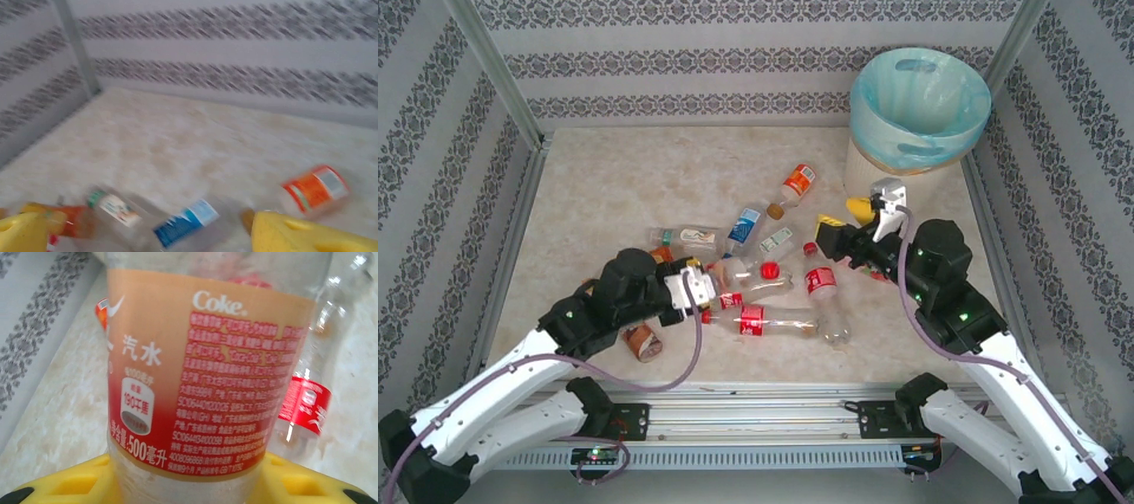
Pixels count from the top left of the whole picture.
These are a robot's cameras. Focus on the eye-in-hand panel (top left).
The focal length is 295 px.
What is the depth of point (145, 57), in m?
0.816
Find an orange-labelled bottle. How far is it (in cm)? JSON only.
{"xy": [316, 191], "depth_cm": 40.6}
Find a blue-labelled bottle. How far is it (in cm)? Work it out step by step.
Position in the image: (185, 223)
Edges: (177, 214), (198, 251)
Apparent size = √((198 − 177)² + (251 − 214)²) = 43 px
True size ≈ 5.8 cm
Distance from the camera = focal length × true size / apparent size = 295 × 5.8 / 43 = 39.8 cm
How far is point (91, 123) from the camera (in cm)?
82.6
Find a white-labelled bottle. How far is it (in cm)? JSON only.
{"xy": [117, 208], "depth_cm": 47.0}
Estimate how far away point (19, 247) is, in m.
0.076
